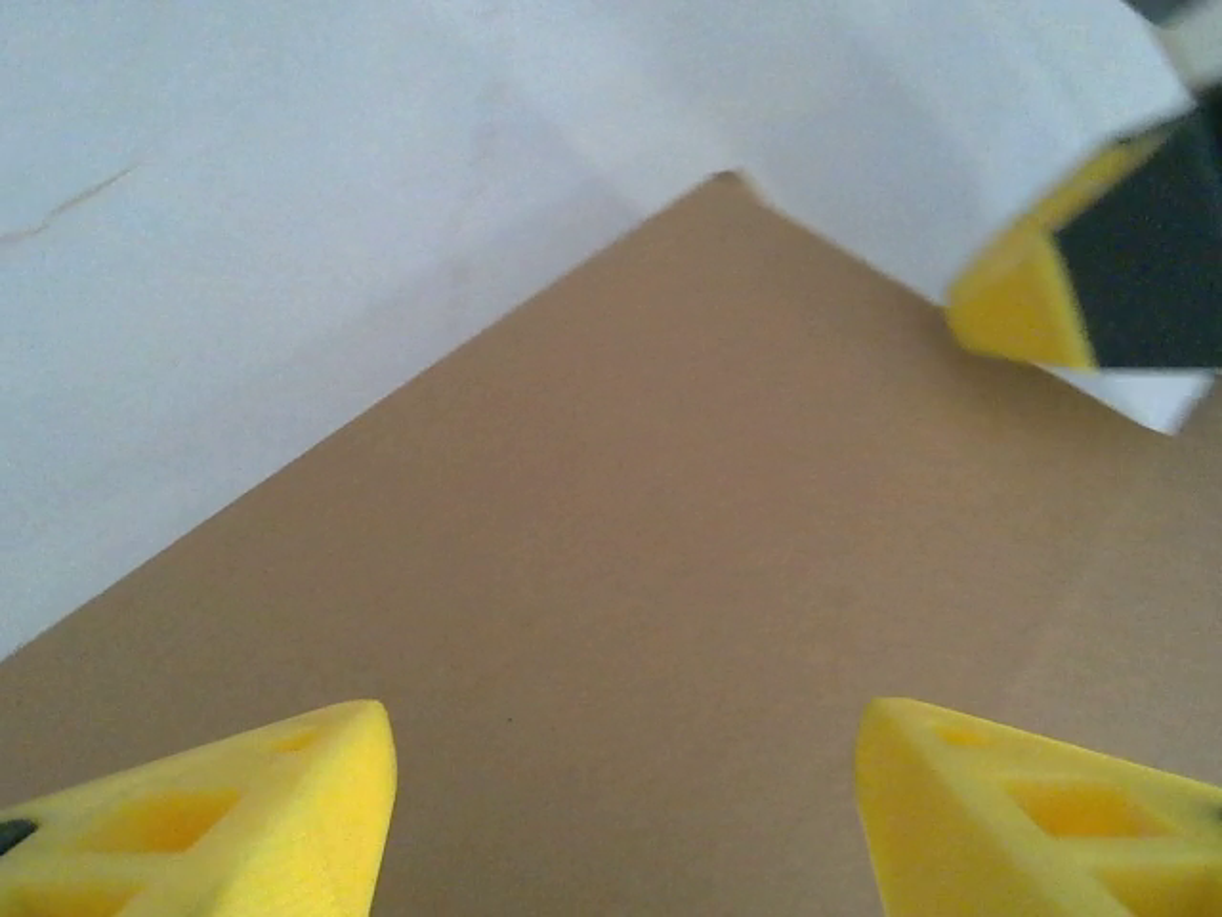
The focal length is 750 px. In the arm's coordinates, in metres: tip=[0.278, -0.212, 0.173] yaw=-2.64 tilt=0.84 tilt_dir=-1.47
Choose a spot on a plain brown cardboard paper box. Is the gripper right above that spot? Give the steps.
Plain brown cardboard paper box: at (715, 501)
Where the gripper would land: (490, 722)
Offset right in the image ≈ 0.055 m
Offset up in the image ≈ 0.052 m
Image right, in the arm's axes = (cos(yaw), sin(yaw)) = (cos(-2.64), sin(-2.64)) = (-0.877, -0.481)
Image up, in the arm's axes = (-sin(yaw), cos(yaw)) = (0.481, -0.877)
Move = offset right * image right + offset up * image up = 0.055 * (-0.877, -0.481) + 0.052 * (0.481, -0.877) = (-0.023, -0.072) m
Goal = tip + move = (0.278, -0.212) + (-0.023, -0.072) = (0.255, -0.284) m
Distance to move = sqrt((-0.023)^2 + (-0.072)^2) = 0.076 m
Lined up (within 0.02 m)? 0.076 >= 0.02, so no
